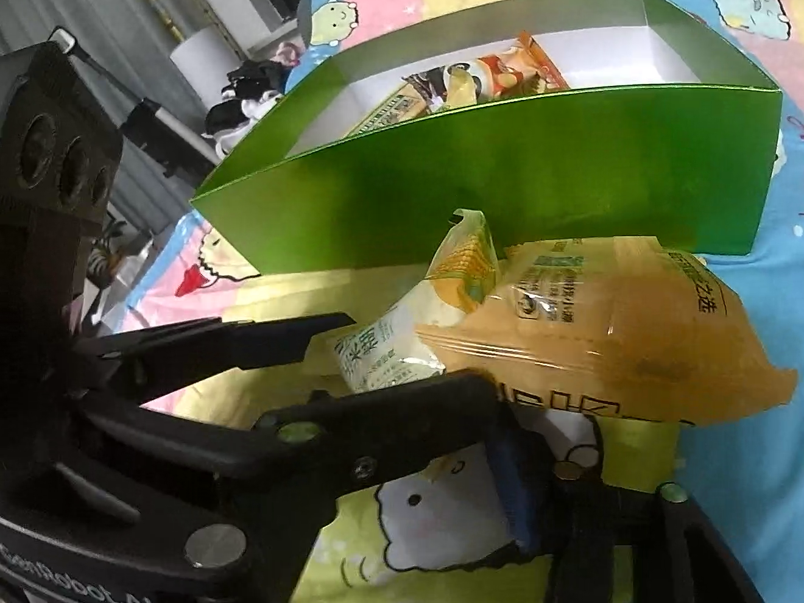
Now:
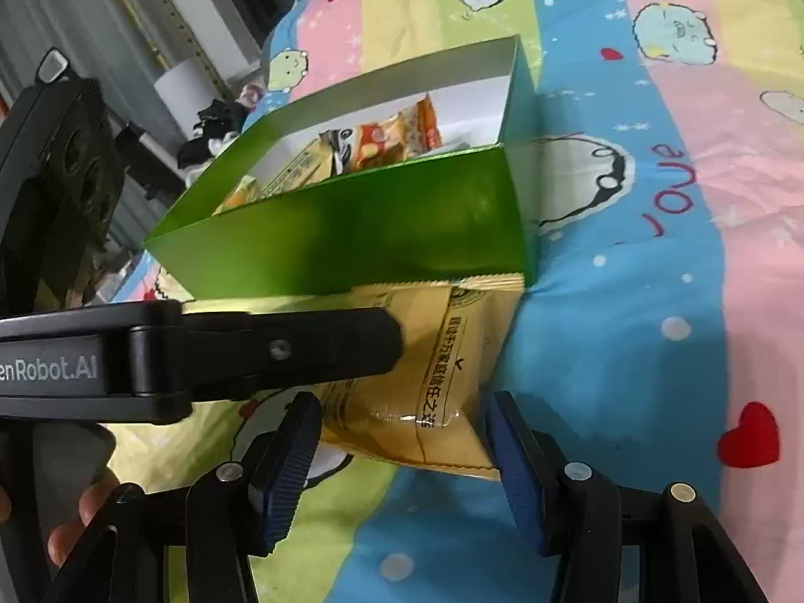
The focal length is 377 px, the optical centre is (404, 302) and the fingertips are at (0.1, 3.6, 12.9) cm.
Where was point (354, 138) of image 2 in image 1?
[478, 70]
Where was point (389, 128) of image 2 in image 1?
[510, 61]
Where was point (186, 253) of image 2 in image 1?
[247, 212]
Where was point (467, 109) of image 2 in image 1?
[585, 57]
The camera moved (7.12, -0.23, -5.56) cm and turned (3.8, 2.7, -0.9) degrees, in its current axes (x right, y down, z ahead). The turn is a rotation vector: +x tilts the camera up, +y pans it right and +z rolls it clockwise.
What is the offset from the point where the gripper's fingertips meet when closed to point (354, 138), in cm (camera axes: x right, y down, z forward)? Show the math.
Same point in image 1: (478, 70)
Lens distortion: too large to triangulate
Depth by eye: about 23.0 cm
Right of the camera: about -3.3 cm
Down from the camera: about -10.8 cm
From the fingertips = (right, down, depth) - fingertips = (-3.3, -10.8, 23.0) - (0.1, 3.6, 12.9) = (-3.4, -14.4, 10.1) cm
Would closing now pinch that exact spot? no
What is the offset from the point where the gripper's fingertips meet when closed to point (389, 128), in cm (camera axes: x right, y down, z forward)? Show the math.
Same point in image 1: (510, 61)
Lens distortion: too large to triangulate
Depth by eye: about 22.8 cm
Right of the camera: about -1.0 cm
Down from the camera: about -11.4 cm
From the fingertips = (right, down, depth) - fingertips = (-1.0, -11.4, 22.8) - (0.1, 3.6, 12.9) = (-1.1, -15.0, 9.9) cm
Would closing now pinch that exact spot? no
